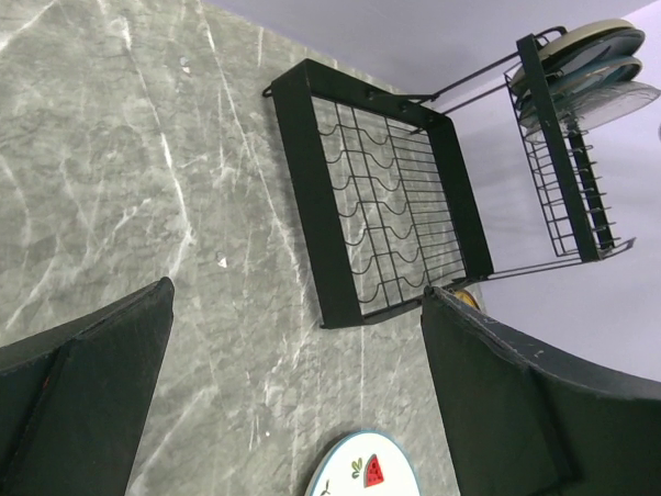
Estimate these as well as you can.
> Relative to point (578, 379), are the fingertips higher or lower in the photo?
In the photo, the fingertips appear higher than point (578, 379).
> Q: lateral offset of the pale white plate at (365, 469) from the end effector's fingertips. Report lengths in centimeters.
Maybe 6.0 centimeters right.
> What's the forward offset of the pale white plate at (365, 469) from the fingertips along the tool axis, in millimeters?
Looks like 22 millimeters.
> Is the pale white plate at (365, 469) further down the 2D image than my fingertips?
Yes.
